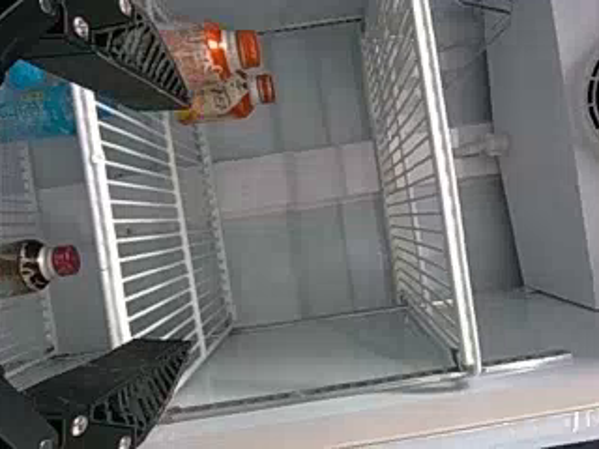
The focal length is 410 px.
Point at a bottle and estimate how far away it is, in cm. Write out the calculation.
Location: (32, 262)
Edge pixels: (38, 242), (38, 290)
Span in pixels = 290 - 242 = 48 px
True span ≈ 5.9 cm
Distance from the camera = focal length × true span / span in pixels = 410 × 5.9 / 48 = 50.4 cm
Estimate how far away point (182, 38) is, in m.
0.38
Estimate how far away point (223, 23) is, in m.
0.59
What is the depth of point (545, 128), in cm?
52.2
